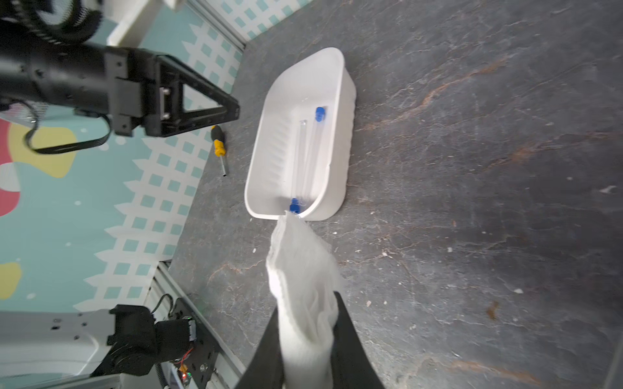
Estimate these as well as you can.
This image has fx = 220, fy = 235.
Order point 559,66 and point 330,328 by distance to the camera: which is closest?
Point 330,328, by the look of it.

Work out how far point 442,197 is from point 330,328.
Close to 21 cm.

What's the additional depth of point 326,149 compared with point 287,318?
Close to 29 cm.

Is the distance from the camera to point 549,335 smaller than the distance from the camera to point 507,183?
Yes.

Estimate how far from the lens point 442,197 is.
The depth is 23 cm.

